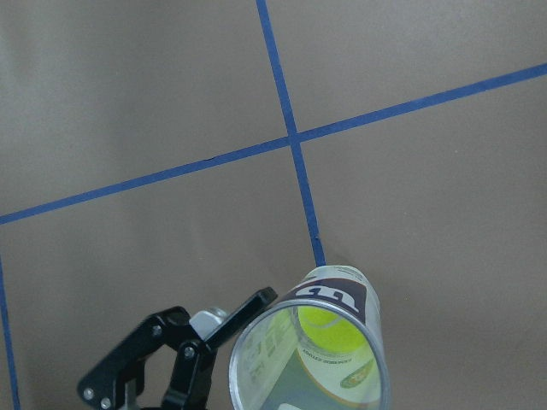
The spot at column 505, row 395 sits thirty-six centimetres from the camera.
The camera is separated from the spot at column 49, row 161 by forty-eight centimetres.
From where the picture was taken, the spot at column 450, row 45 is about thirty-eight centimetres away.
The distance from the camera to the spot at column 170, row 41 is forty-five centimetres.
Of the spot at column 121, row 266 and the spot at column 456, row 284, the one with the larger depth is the spot at column 121, row 266.
The spot at column 173, row 188 sits forty-four centimetres from the camera.
